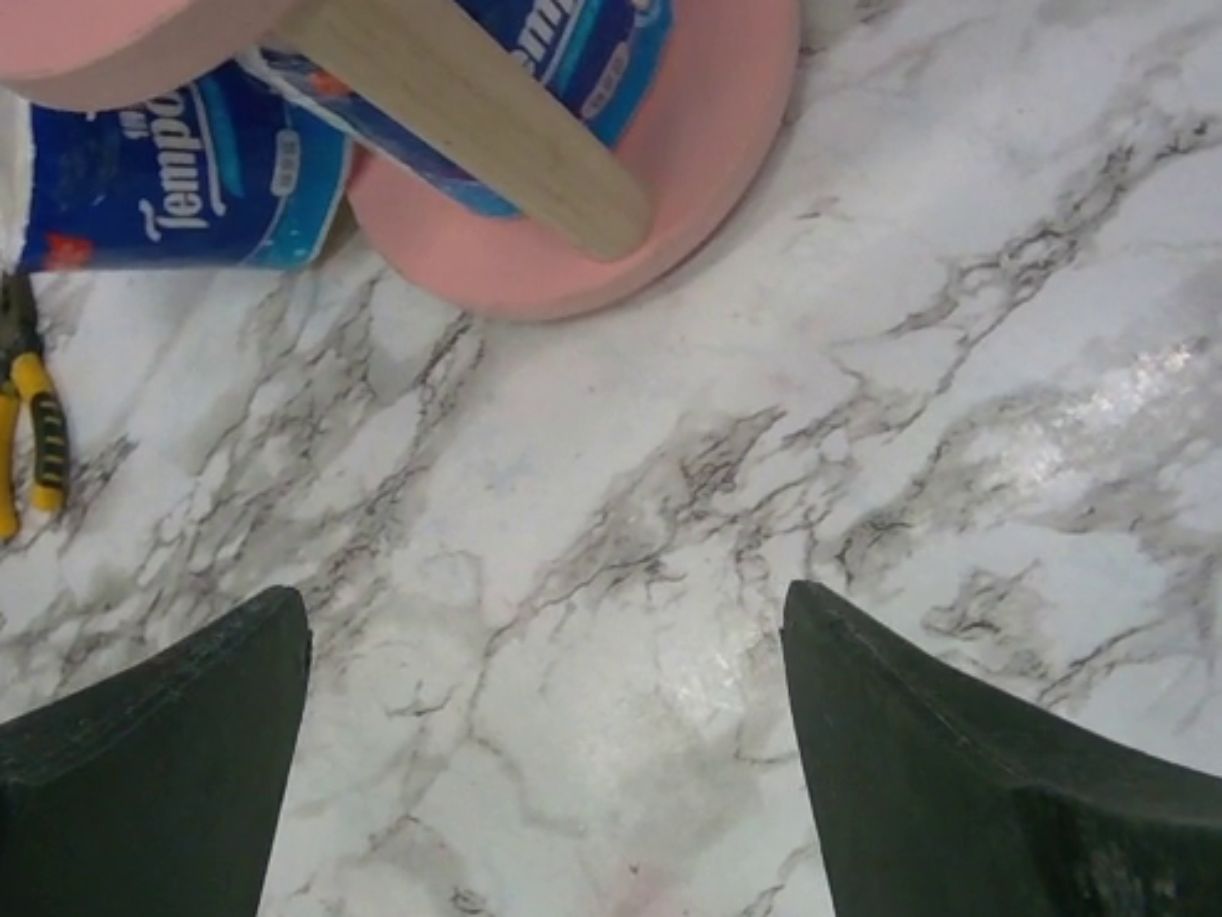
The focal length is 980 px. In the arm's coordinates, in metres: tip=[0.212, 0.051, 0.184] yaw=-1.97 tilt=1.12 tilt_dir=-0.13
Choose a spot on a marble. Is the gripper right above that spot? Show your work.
Marble: pixel (1007, 372)
Spot straight below the gripper: (834, 635)
Error right in the picture ≈ 0.055 m
Error up in the picture ≈ 0.074 m
Picture right, in the arm's axes = (cos(yaw), sin(yaw)) = (cos(-1.97), sin(-1.97)) = (-0.389, -0.921)
Picture up, in the arm's axes = (-sin(yaw), cos(yaw)) = (0.921, -0.389)
Move = error right × picture right + error up × picture up = 0.055 × (-0.389, -0.921) + 0.074 × (0.921, -0.389) = (0.047, -0.079) m
Target = tip + move = (0.212, 0.051) + (0.047, -0.079) = (0.259, -0.028) m
Distance to move = √(0.047² + (-0.079)²) = 0.092 m
Lined up (within 0.02 m)? 0.092 ≥ 0.02, so no
